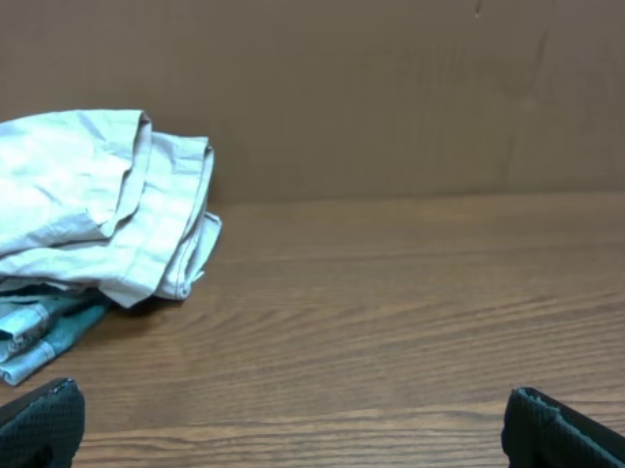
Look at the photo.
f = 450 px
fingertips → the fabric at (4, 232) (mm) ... 325
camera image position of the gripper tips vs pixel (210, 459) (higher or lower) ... higher
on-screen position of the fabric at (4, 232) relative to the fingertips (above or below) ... above
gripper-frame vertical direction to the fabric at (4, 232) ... down
